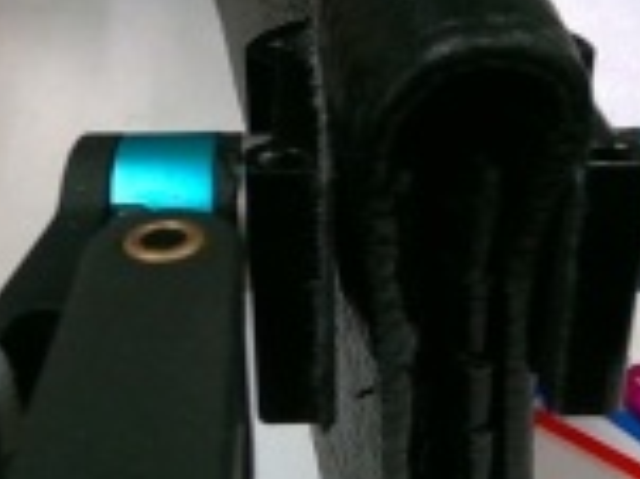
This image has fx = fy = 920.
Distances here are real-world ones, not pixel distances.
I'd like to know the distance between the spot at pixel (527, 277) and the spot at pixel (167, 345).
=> 3.3 cm
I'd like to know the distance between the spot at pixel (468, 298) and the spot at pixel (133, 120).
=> 26.3 cm
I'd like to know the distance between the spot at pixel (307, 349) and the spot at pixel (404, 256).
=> 1.8 cm
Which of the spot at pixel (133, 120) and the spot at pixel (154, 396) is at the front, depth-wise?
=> the spot at pixel (154, 396)
